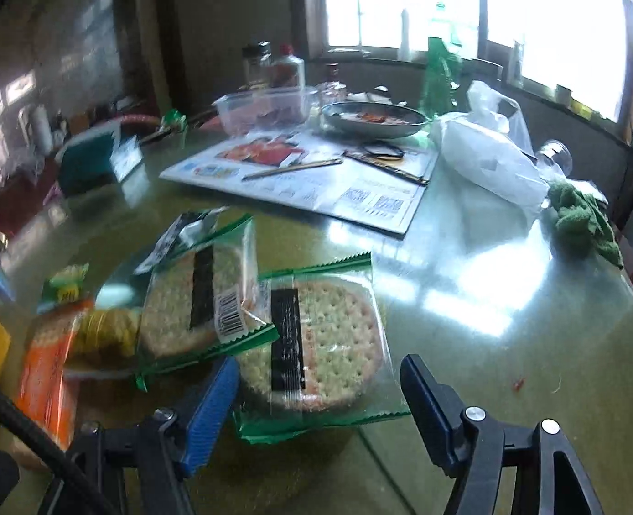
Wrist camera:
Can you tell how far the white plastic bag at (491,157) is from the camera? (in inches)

Roughly 8.9 in.

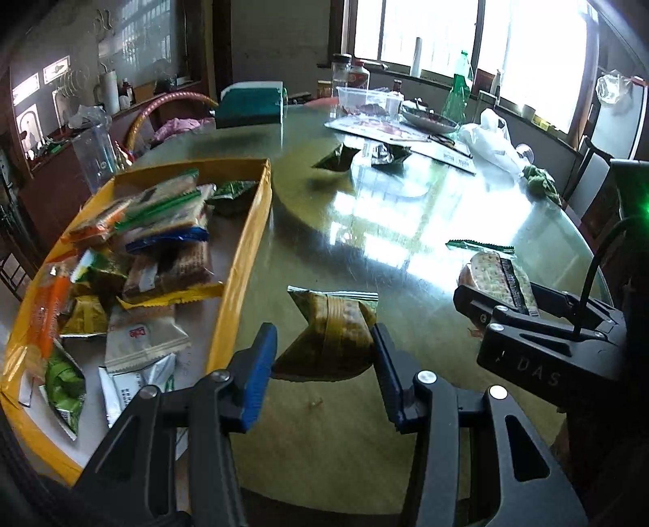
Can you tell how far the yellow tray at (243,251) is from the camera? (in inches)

Roughly 6.4 in.

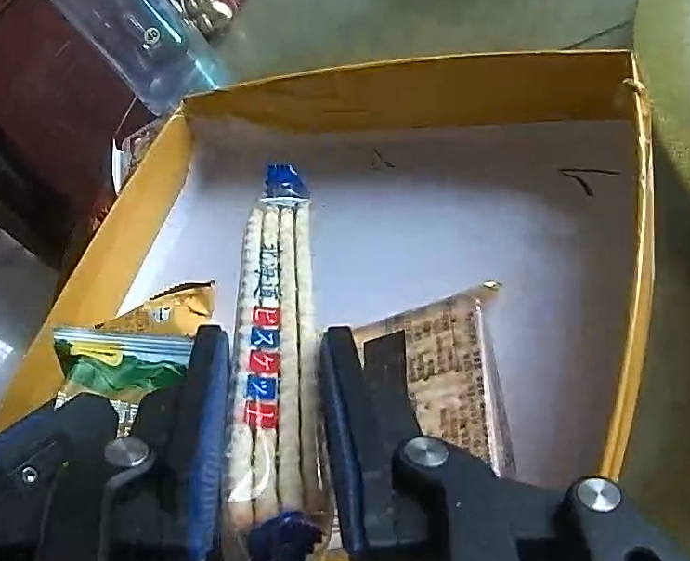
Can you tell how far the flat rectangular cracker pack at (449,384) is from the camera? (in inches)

Roughly 6.4 in.

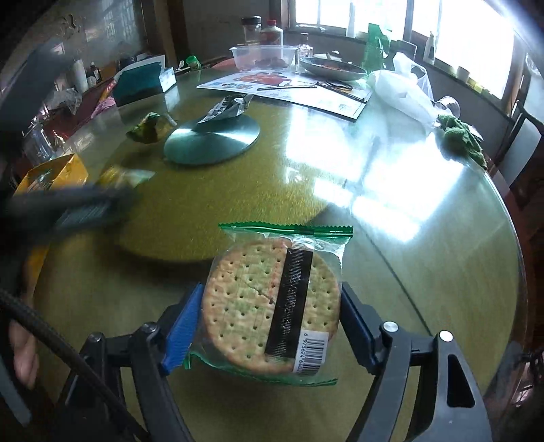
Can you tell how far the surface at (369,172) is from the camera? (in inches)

Roughly 8.1 in.

